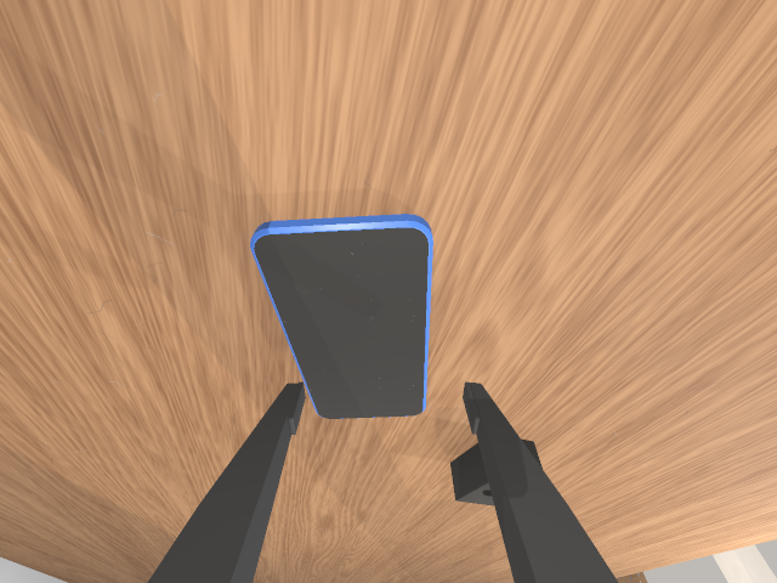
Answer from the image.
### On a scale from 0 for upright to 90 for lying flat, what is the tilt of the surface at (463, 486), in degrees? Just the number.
0

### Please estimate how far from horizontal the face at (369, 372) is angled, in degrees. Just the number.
0

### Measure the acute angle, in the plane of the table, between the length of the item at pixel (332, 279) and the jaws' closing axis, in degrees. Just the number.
86

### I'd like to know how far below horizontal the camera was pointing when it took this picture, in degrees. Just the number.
47

